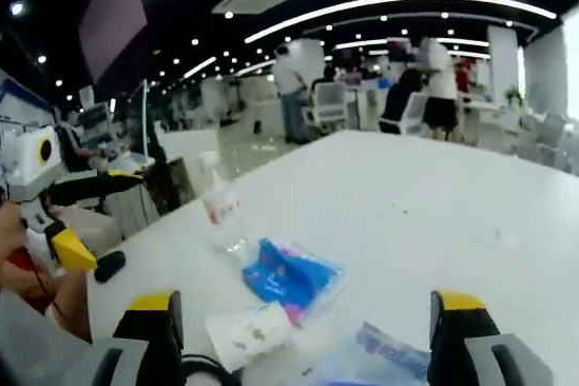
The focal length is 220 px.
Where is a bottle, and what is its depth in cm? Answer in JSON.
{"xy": [218, 197], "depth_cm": 32.6}
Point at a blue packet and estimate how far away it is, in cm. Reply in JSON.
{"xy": [286, 274], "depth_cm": 29.6}
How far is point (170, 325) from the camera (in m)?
0.069
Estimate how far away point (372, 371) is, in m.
0.162
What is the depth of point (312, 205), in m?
0.484
